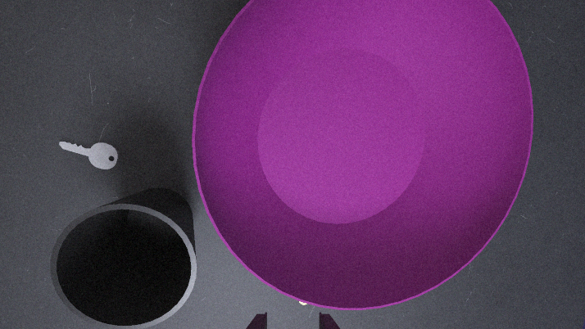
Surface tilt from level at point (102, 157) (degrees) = 0
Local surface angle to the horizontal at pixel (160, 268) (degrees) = 83
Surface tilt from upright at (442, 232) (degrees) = 33
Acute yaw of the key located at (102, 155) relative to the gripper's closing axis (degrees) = 19
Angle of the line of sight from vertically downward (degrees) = 13
